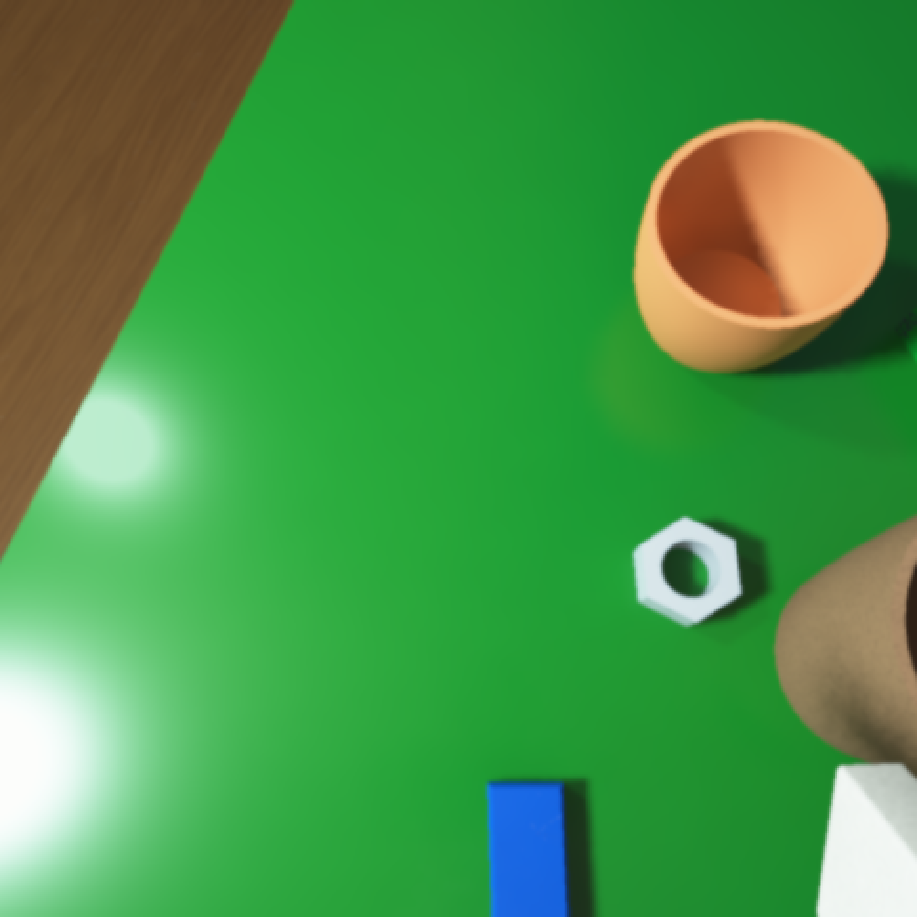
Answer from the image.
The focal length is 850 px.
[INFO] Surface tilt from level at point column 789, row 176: 87 degrees
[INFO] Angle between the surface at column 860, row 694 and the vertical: 2 degrees
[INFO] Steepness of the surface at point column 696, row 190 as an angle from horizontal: 84 degrees
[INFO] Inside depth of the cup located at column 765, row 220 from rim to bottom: 6cm
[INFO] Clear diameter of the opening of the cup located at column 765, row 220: 7cm
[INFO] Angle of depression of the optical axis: 74 degrees
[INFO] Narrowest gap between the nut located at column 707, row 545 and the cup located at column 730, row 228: 6cm
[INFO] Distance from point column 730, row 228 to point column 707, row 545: 13cm
